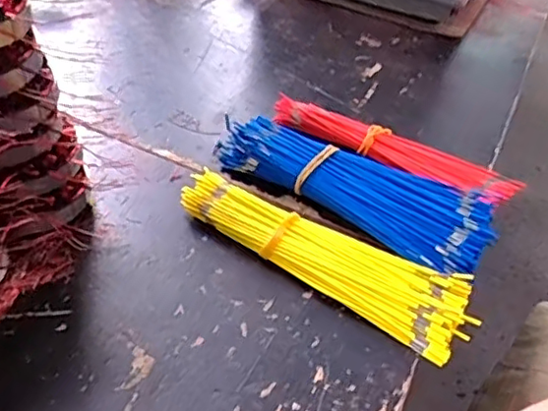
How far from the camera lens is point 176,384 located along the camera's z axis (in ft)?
1.323

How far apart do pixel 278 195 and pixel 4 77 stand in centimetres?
24.5

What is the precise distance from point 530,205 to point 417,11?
2.583 feet

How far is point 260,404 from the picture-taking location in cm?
39.7

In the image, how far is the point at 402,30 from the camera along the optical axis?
32.85 inches

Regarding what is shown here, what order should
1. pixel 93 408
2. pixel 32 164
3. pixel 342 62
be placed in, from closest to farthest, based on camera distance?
pixel 93 408 < pixel 32 164 < pixel 342 62

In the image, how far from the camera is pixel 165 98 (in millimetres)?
657

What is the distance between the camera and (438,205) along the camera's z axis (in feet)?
1.708

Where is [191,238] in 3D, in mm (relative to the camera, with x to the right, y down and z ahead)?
(-68, 27, 508)

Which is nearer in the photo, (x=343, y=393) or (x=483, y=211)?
(x=343, y=393)

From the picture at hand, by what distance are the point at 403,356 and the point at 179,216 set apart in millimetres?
215

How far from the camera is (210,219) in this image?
0.506 m

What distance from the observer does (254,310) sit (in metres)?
0.455

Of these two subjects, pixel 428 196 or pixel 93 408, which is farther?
pixel 428 196

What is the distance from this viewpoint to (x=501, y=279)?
1.311 meters

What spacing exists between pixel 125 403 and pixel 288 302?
0.455ft

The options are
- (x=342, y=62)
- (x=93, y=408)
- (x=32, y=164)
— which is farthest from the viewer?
(x=342, y=62)

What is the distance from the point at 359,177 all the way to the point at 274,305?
0.478ft

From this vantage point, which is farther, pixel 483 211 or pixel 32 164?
pixel 483 211

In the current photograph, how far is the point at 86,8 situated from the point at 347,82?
35.8cm

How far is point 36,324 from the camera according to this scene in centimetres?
42.9

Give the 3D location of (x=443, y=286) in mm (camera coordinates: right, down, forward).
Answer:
(128, 61, 472)

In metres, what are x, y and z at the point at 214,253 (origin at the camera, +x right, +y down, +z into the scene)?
(-0.048, 0.038, 0.498)
